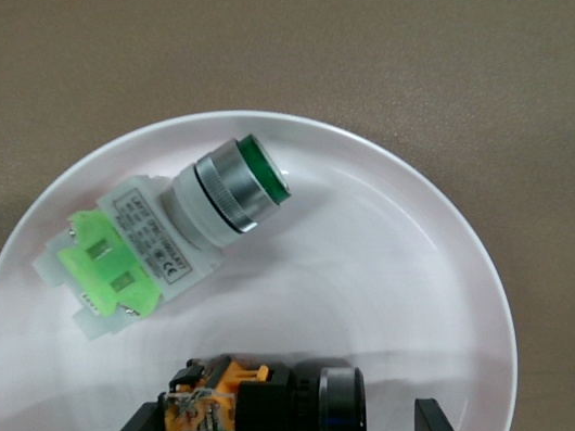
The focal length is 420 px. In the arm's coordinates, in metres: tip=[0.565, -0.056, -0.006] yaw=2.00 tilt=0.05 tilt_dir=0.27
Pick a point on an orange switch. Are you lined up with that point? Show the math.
Orange switch: pixel (263, 426)
Spot straight below the gripper: (290, 407)
Offset right in the picture: about -0.007 m
Offset up in the picture: about 0.009 m (measured in the arm's xy plane; from this camera angle, the point appears below the landing spot)
Picture right, in the arm's axes = (cos(yaw), sin(yaw)) = (cos(2.00), sin(2.00)) = (-0.416, 0.909)
Picture up, in the arm's axes = (-sin(yaw), cos(yaw)) = (-0.909, -0.416)
Move = offset right * picture right + offset up * picture up = -0.007 * (-0.416, 0.909) + 0.009 * (-0.909, -0.416) = (-0.005, -0.010) m
Goal = tip + move = (0.565, -0.056) + (-0.005, -0.010) = (0.560, -0.066) m
Length of the move = sqrt((-0.005)^2 + (-0.010)^2) = 0.011 m
Lined up (within 0.02 m)? 0.011 < 0.02, so yes
